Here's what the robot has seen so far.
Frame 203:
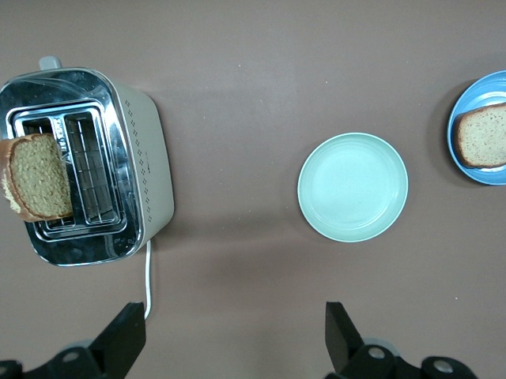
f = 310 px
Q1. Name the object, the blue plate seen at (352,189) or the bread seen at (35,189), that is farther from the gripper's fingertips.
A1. the blue plate

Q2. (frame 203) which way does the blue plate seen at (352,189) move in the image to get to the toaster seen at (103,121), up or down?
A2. up

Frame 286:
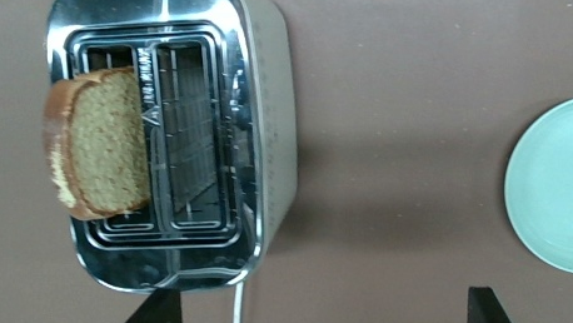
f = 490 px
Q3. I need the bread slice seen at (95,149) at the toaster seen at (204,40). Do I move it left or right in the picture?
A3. right

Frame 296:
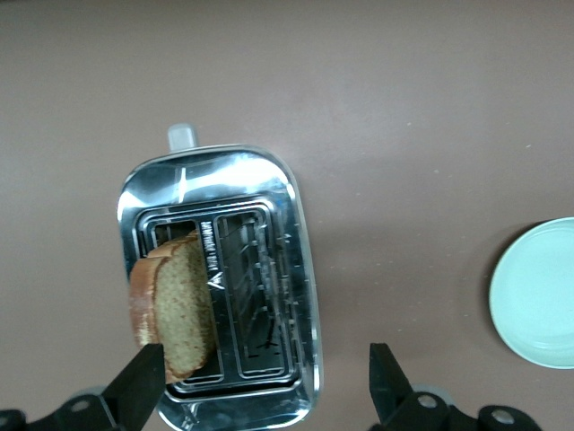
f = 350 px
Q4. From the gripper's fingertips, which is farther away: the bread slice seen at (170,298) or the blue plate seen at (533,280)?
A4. the blue plate

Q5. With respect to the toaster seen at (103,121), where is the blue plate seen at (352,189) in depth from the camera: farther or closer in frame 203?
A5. farther

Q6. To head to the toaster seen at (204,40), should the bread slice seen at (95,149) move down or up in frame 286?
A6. up

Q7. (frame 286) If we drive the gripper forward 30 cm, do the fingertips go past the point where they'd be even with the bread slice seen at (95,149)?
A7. yes

